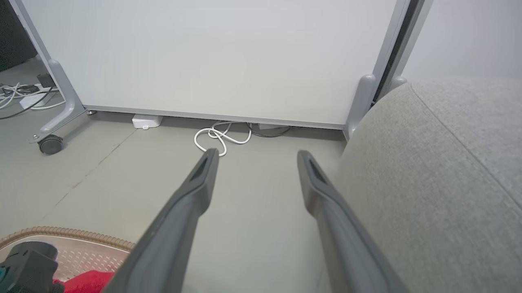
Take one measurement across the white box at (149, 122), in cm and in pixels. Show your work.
Real size ≈ 9.9 cm
Edge pixels: (132, 121), (160, 123)
Size in pixels = √((160 − 132)² + (123 − 121)²) = 28 px
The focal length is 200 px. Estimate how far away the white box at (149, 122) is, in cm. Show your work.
Depth = focal length × real size / size in pixels = 200 × 9.9 / 28 = 70.7 cm
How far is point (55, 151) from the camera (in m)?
0.63
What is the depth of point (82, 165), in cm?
59.1
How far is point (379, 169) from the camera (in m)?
0.22
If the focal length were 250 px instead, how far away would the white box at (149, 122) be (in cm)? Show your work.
Depth = focal length × real size / size in pixels = 250 × 9.9 / 28 = 88.4 cm
